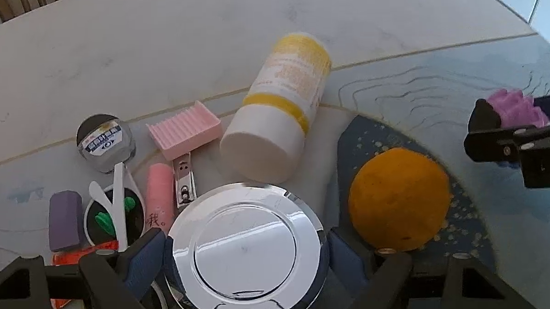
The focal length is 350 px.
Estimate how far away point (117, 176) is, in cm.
19.9
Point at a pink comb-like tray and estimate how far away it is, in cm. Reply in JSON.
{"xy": [194, 126], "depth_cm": 22.9}
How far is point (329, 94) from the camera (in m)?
0.256
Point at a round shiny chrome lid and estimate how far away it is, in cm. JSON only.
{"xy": [250, 254], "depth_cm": 13.9}
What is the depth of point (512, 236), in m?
0.168
